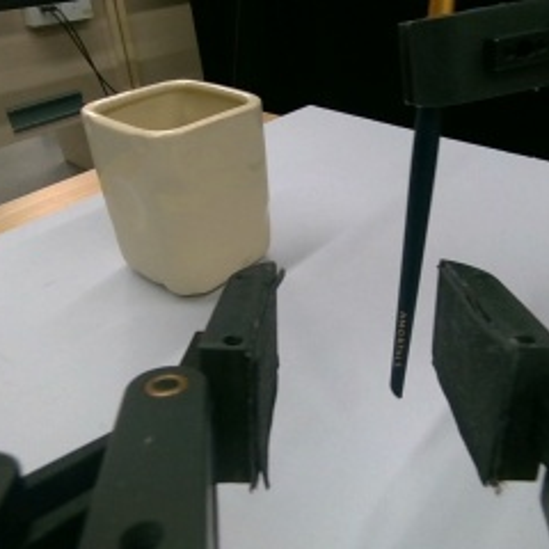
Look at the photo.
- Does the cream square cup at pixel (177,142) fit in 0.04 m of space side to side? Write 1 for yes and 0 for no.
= 0
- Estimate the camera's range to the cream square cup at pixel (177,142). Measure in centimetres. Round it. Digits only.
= 25
